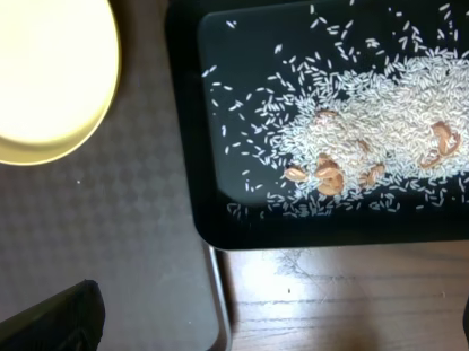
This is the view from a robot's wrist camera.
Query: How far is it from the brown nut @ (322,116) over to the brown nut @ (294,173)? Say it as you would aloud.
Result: five centimetres
